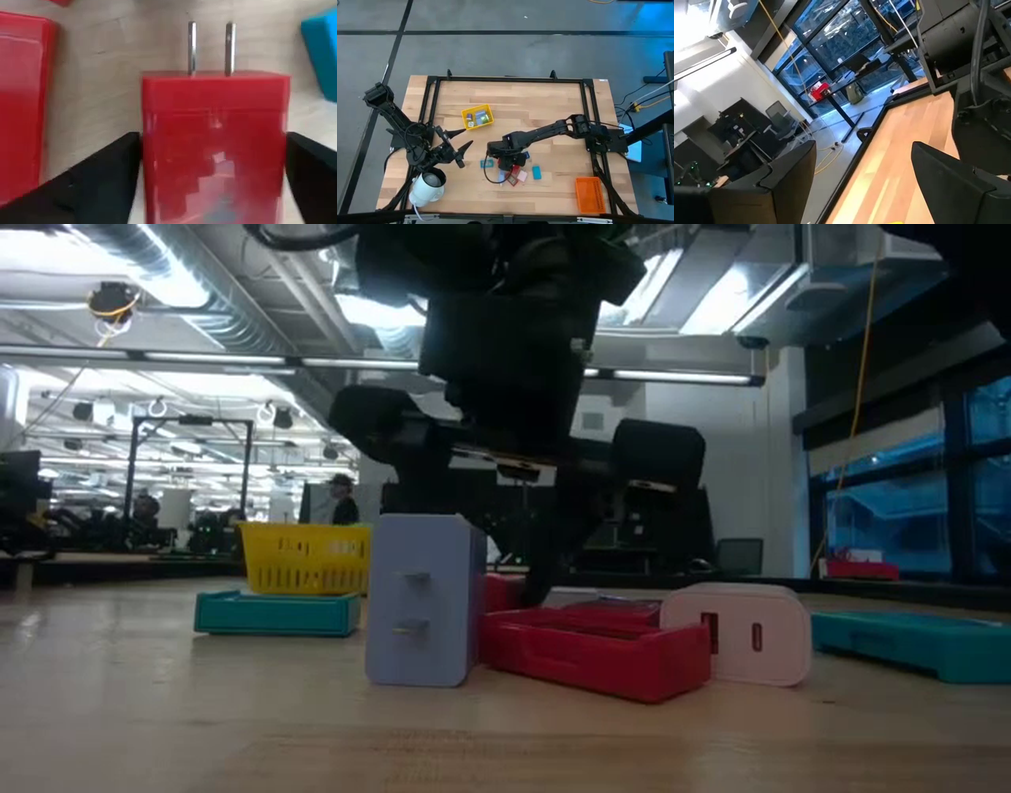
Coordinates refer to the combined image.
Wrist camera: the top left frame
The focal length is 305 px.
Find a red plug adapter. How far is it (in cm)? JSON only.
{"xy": [217, 162], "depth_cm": 8.9}
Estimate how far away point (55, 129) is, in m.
0.105
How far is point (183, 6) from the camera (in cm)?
10.7
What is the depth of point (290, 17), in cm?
11.4
